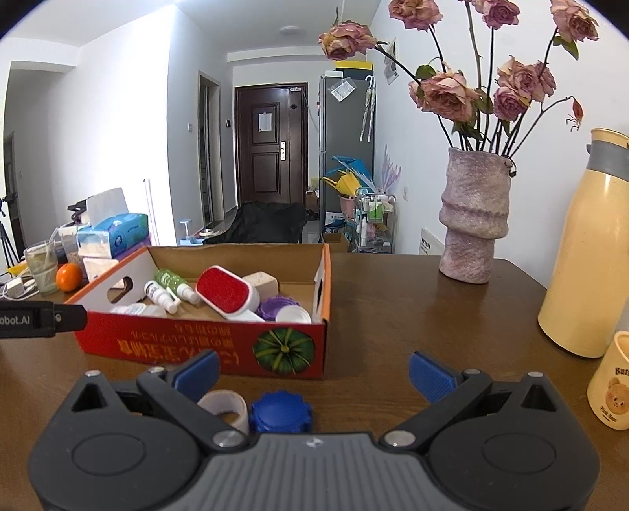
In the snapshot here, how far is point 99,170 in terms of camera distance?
90.50 inches

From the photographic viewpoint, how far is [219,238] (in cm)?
166.7

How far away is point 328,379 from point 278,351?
6.2 cm

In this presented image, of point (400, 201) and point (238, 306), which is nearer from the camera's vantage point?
point (238, 306)

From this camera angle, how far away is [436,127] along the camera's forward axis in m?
1.177

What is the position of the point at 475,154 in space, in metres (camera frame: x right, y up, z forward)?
(0.260, 0.211, 0.394)

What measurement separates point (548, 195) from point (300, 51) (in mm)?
4394

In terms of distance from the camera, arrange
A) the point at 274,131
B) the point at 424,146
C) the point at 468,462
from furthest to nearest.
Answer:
the point at 274,131
the point at 424,146
the point at 468,462

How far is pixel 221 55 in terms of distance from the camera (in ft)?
10.427

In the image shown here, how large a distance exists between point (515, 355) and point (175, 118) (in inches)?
124.34

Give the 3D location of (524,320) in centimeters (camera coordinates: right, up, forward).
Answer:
(32.9, -5.7, 37.6)

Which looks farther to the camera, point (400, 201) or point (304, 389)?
point (400, 201)

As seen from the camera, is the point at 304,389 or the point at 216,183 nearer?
the point at 304,389

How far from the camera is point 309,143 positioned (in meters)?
4.257

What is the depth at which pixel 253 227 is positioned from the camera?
1.777 m

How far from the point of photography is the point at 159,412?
6.7 centimetres

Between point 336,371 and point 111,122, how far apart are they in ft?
10.719

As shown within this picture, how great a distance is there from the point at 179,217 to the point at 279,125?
243.1 centimetres

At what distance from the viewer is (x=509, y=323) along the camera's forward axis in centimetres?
37.0

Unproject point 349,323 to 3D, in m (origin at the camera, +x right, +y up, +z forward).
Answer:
(0.044, -0.052, 0.383)

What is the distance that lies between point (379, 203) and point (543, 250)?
1369 mm

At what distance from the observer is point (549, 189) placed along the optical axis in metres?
0.509

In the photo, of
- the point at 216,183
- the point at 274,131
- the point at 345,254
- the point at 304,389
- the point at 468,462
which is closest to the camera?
the point at 468,462
